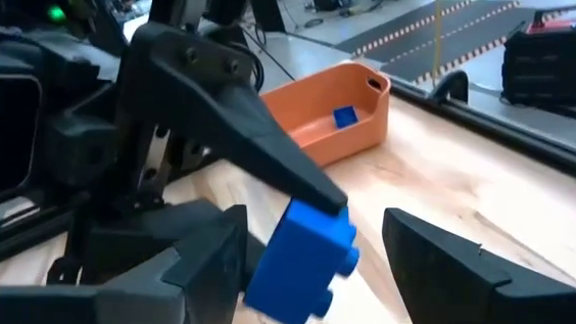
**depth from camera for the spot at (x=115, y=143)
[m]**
0.13m

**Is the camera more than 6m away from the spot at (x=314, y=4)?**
No

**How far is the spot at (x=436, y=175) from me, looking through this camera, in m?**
0.37m

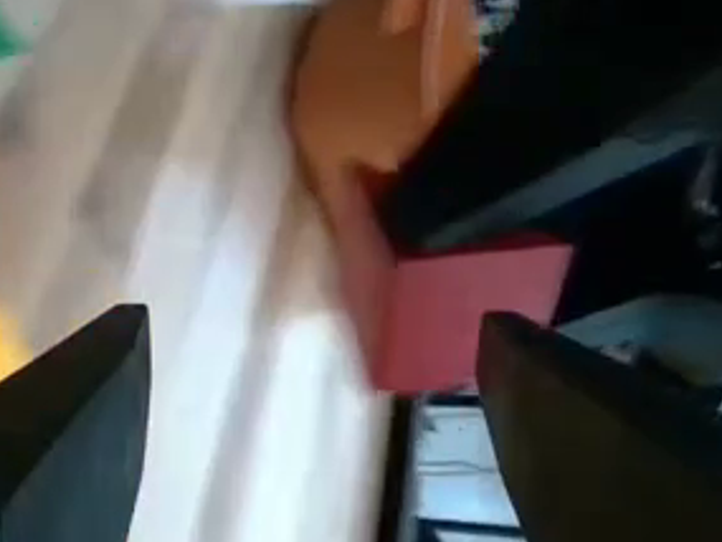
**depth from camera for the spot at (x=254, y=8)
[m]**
0.40m

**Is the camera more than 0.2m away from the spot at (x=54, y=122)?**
Yes

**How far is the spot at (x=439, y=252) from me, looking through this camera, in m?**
0.14m

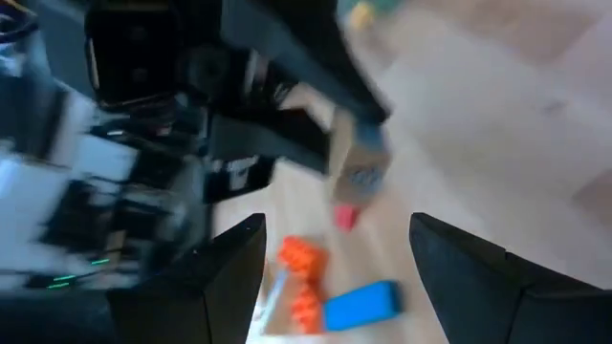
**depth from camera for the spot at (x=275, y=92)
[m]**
0.19m

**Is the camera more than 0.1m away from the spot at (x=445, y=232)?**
No

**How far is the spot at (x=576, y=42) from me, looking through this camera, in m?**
0.19m

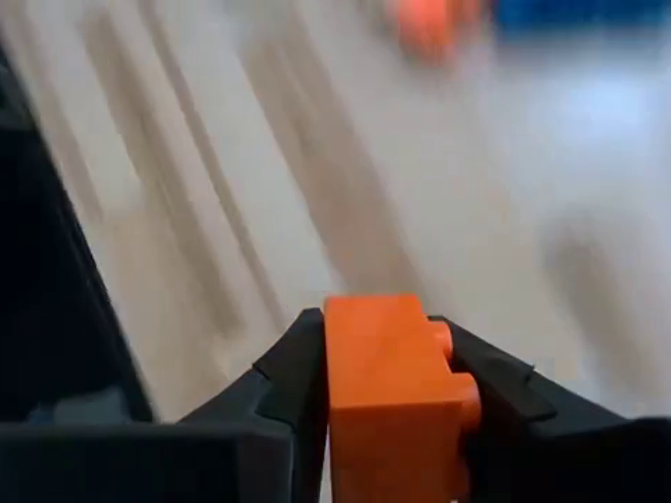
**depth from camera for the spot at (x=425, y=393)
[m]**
0.07m

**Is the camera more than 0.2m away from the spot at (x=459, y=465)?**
No

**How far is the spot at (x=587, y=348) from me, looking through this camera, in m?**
0.19m

